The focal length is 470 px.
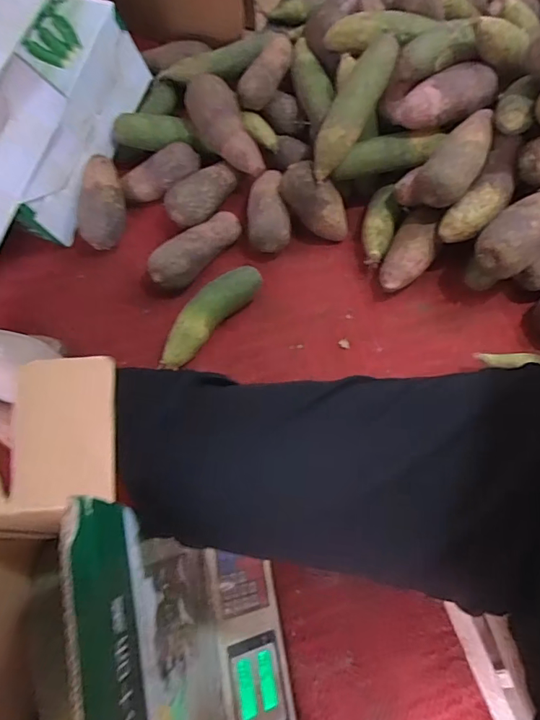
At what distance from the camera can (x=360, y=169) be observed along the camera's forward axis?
2.433 ft

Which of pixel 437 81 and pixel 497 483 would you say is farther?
pixel 437 81

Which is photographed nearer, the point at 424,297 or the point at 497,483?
the point at 497,483

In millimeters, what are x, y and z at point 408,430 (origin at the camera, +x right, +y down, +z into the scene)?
(91, 46, 306)

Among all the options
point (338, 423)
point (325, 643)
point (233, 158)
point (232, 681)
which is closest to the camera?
point (338, 423)

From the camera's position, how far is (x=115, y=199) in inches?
29.13

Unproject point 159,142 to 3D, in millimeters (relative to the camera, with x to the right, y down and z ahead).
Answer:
(-193, -379, 813)

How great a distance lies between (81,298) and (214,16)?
675 millimetres

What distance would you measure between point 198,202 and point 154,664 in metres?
0.63

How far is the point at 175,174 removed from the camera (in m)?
0.78

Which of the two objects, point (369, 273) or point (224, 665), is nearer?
point (224, 665)

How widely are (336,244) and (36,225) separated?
18.93 inches

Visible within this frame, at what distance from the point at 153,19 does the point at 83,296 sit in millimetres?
733

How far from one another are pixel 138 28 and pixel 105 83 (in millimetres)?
473

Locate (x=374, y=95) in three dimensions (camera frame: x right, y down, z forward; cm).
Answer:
(15.1, -38.3, 67.6)

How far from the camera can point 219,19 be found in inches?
38.42

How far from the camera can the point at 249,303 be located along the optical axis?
0.72 meters

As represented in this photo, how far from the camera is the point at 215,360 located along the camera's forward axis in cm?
70.3

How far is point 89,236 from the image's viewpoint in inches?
29.53

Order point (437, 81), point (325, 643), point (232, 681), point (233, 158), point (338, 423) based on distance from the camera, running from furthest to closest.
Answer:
1. point (233, 158)
2. point (437, 81)
3. point (325, 643)
4. point (232, 681)
5. point (338, 423)

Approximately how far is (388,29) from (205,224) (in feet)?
1.39

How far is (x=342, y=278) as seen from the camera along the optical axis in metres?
0.76

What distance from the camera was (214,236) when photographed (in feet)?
2.43
